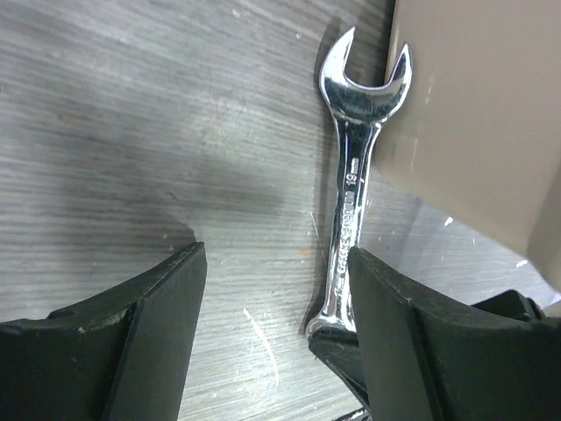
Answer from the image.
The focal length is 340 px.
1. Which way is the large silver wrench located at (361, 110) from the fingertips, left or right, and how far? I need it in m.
0.039 to the right
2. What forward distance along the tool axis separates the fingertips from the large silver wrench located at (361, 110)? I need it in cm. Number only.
5.3
